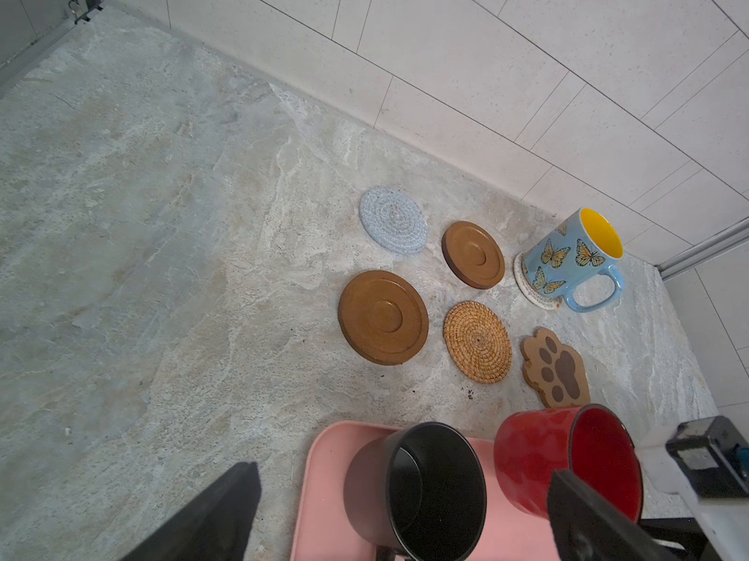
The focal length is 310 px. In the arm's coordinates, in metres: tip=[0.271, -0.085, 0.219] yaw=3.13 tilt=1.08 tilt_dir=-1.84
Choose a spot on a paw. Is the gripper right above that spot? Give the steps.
Paw: at (555, 367)
Going straight down, the gripper lands at: (287, 499)
Offset right in the image: about 0.345 m
Offset up in the image: about 0.152 m
Image right, in the arm's axes = (cos(yaw), sin(yaw)) = (cos(3.13), sin(3.13)) = (-1.000, 0.012)
Image up, in the arm's axes = (-sin(yaw), cos(yaw)) = (-0.012, -1.000)
Move = offset right * image right + offset up * image up = 0.345 * (-1.000, 0.012) + 0.152 * (-0.012, -1.000) = (-0.347, -0.148) m
Target = tip + move = (0.271, -0.085) + (-0.347, -0.148) = (-0.076, -0.233) m
Length of the move = sqrt((-0.347)^2 + (-0.148)^2) = 0.377 m
Lined up (within 0.02 m)? 0.377 >= 0.02, so no
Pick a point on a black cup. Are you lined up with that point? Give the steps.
Black cup: at (432, 490)
Going straight down, the gripper lands at: (287, 499)
Offset right in the image: about 0.122 m
Offset up in the image: about 0.005 m
Image right, in the arm's axes = (cos(yaw), sin(yaw)) = (cos(3.13), sin(3.13)) = (-1.000, 0.012)
Image up, in the arm's axes = (-sin(yaw), cos(yaw)) = (-0.012, -1.000)
Move = offset right * image right + offset up * image up = 0.122 * (-1.000, 0.012) + 0.005 * (-0.012, -1.000) = (-0.122, -0.004) m
Target = tip + move = (0.271, -0.085) + (-0.122, -0.004) = (0.149, -0.089) m
Length of the move = sqrt((-0.122)^2 + (-0.004)^2) = 0.122 m
Lined up (within 0.02 m)? 0.122 >= 0.02, so no
